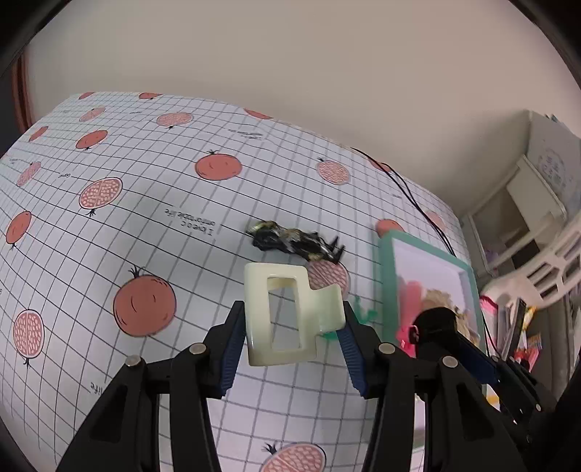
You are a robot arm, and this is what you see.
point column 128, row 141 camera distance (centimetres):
27.0
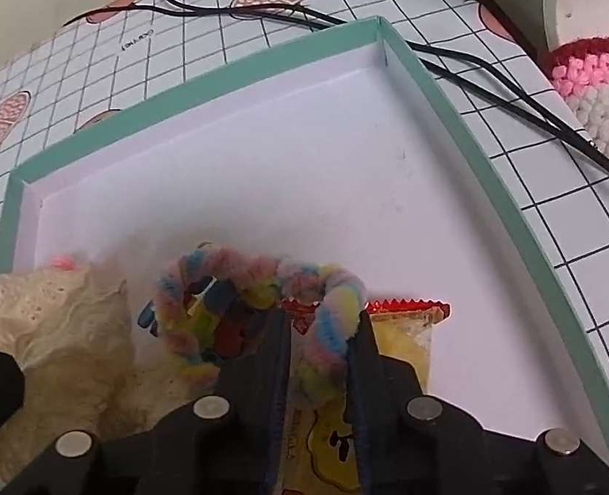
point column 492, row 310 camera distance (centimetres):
15.2
